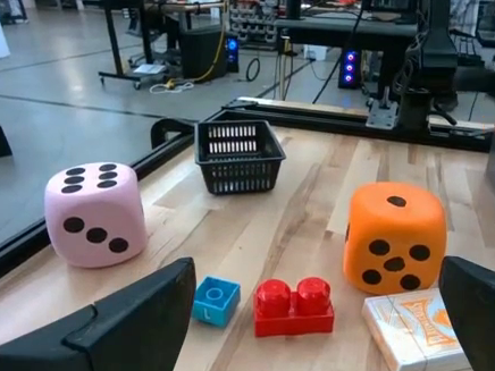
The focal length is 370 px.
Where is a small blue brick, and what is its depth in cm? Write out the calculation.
Location: (218, 291)
Edges: (209, 322), (223, 279)
Span in the image = √((223 - 209)² + (322 - 279)²) = 45 px
True span ≈ 3.8 cm
Depth = focal length × true span / span in the image = 370 × 3.8 / 45 = 31.2 cm
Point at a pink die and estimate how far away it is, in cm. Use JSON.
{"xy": [94, 210], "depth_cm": 32.4}
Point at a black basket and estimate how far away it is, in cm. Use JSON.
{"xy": [248, 145], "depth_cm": 59.4}
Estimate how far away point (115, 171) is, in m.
0.361
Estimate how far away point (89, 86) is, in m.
4.182
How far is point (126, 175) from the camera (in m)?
0.356
